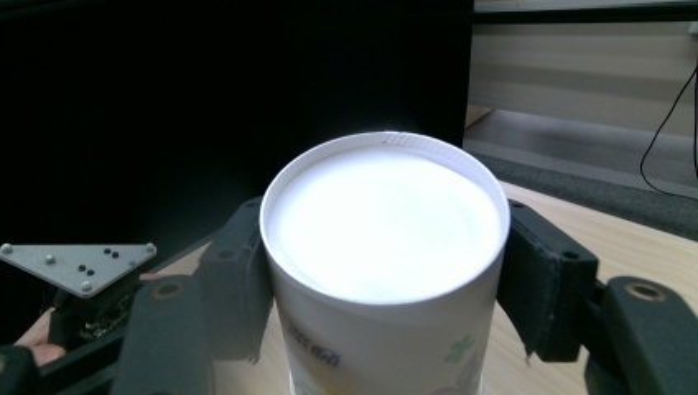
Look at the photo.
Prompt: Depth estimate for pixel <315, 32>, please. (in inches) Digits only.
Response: 31.2

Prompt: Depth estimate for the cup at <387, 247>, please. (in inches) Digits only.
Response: 3.0

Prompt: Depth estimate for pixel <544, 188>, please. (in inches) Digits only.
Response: 64.7

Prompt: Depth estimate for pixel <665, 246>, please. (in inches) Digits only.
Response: 15.3

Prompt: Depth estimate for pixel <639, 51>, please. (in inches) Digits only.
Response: 49.7

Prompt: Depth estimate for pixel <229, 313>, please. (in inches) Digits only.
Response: 2.8

